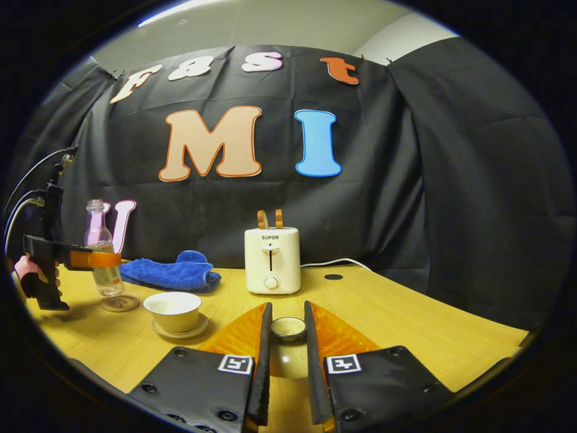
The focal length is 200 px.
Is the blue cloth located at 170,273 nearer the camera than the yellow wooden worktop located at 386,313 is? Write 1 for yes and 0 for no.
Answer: 0
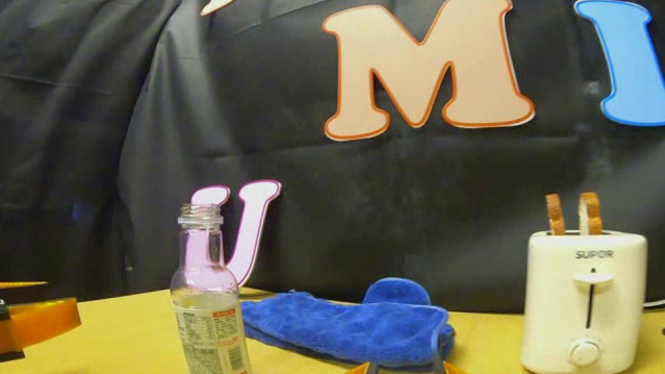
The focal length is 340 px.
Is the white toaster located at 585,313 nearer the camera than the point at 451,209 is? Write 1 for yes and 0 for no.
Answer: 1
